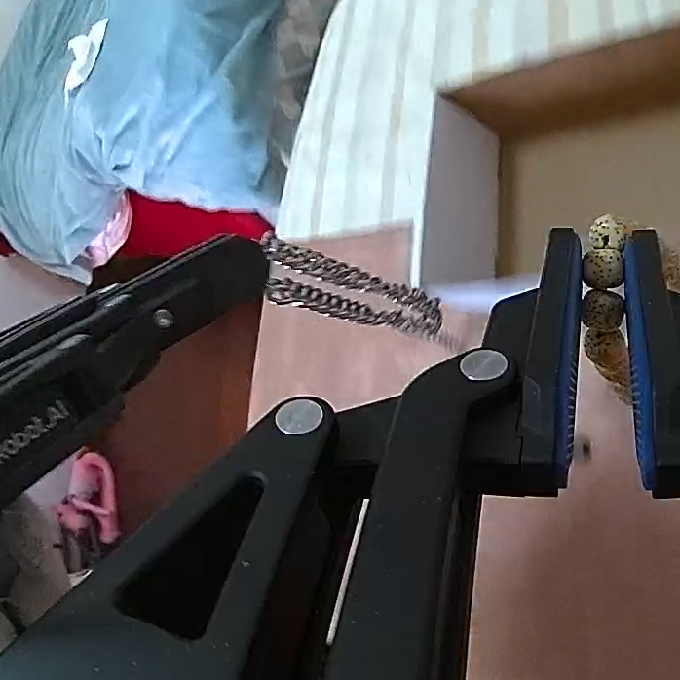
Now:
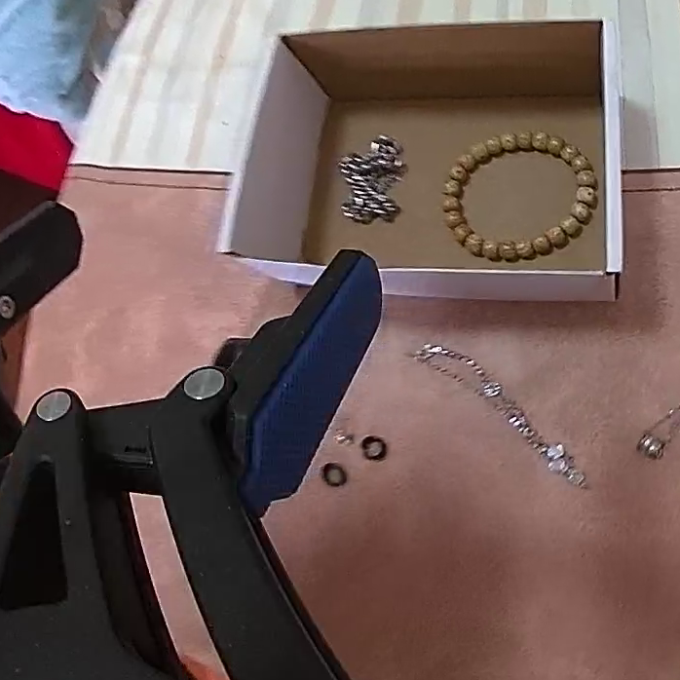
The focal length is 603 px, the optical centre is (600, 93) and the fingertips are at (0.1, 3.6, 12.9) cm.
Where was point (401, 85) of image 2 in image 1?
[561, 111]
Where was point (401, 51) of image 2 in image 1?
[555, 79]
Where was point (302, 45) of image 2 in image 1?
[463, 94]
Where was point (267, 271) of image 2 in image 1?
[465, 302]
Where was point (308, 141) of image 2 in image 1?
[486, 179]
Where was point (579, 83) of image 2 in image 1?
out of view
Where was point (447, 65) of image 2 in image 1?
[599, 83]
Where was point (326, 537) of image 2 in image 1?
[537, 540]
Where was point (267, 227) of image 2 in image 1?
[459, 260]
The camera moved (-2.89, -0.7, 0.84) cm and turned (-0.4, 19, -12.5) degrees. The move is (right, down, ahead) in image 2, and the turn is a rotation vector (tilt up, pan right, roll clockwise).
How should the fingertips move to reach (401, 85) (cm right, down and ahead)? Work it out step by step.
In image 1: (561, 111)
Lens distortion: too large to triangulate
Estimated depth ≈ 32.9 cm
Right of the camera ≈ -11.3 cm
Down from the camera ≈ -0.5 cm
Offset = (right, down, depth) - fingertips = (-11.3, -0.5, 32.9) - (0.1, 3.6, 12.9) = (-11.4, -4.1, 20.0) cm
Between the fingers? no
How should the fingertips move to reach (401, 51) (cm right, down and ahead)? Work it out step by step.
In image 1: (555, 79)
Lens distortion: too large to triangulate
Estimated depth ≈ 30.0 cm
Right of the camera ≈ -10.3 cm
Down from the camera ≈ -2.2 cm
Offset = (right, down, depth) - fingertips = (-10.3, -2.2, 30.0) - (0.1, 3.6, 12.9) = (-10.4, -5.8, 17.1) cm
Between the fingers? no
